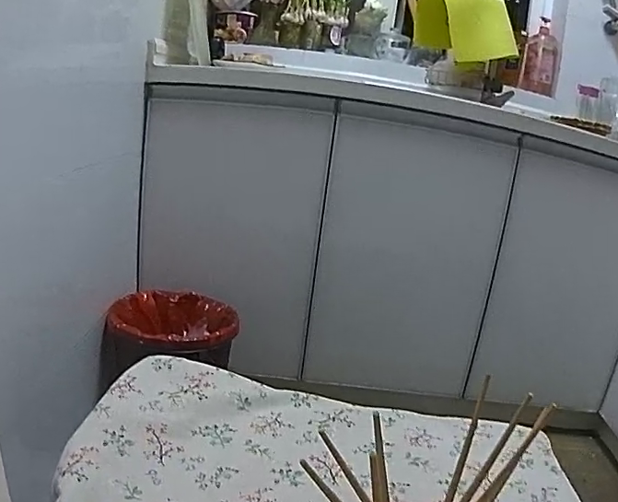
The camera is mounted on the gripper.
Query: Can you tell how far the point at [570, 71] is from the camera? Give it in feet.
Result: About 5.5 feet.
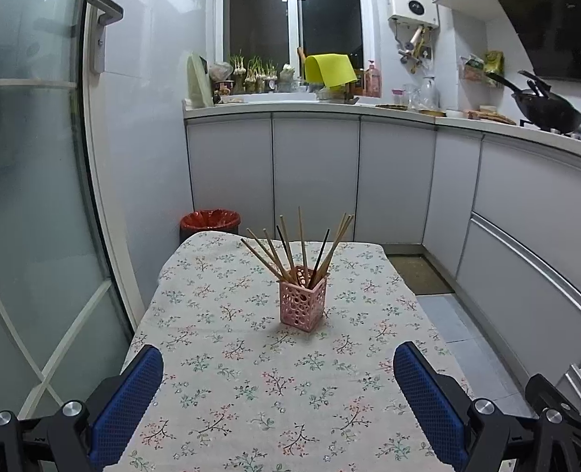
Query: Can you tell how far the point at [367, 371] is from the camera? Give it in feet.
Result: About 1.4 feet.
